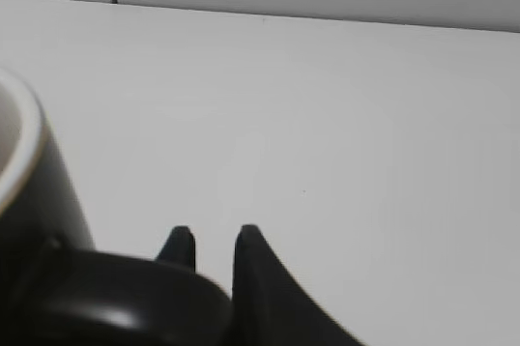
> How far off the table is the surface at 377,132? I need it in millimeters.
approx. 0 mm
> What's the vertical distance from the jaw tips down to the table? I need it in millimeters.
approx. 34 mm
